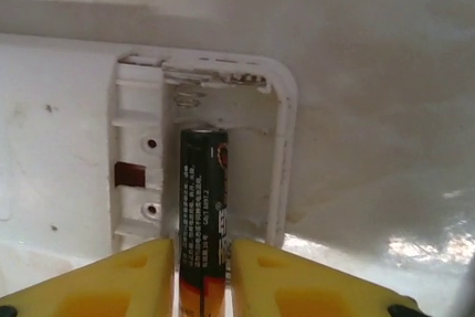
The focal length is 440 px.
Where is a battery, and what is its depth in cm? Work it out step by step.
Location: (203, 146)
Edge pixels: (179, 232), (225, 232)
Size in pixels = 225 - 179 = 46 px
Real size: about 1.0 cm
Distance from the camera = focal length * real size / size in pixels = 440 * 1.0 / 46 = 9.6 cm
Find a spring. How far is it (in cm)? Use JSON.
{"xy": [189, 97], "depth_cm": 9.7}
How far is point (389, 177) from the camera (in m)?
0.093
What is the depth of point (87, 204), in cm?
9.6
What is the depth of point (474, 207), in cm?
8.9
